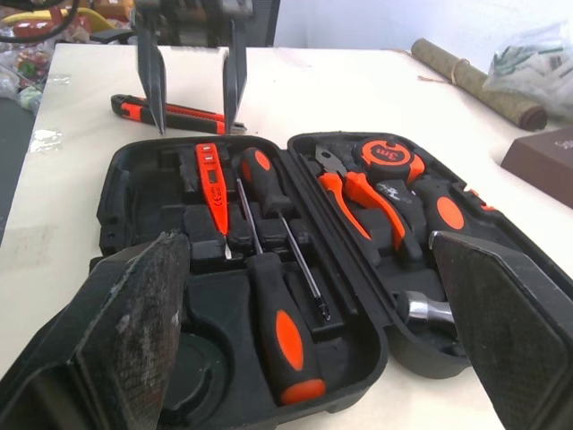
Where along the depth axis is the spot at column 91, row 99, counting from the camera (inches)? -> 16.7
what depth is the spot at column 326, row 255 at
Report lengths in inches. -> 9.0
camera to the spot at column 348, row 184 distance pls
Report lengths in inches. -> 11.9
How do the spot at column 424, row 222 and the spot at column 248, row 416 compare, which is closer to the camera? -> spot at column 248, row 416
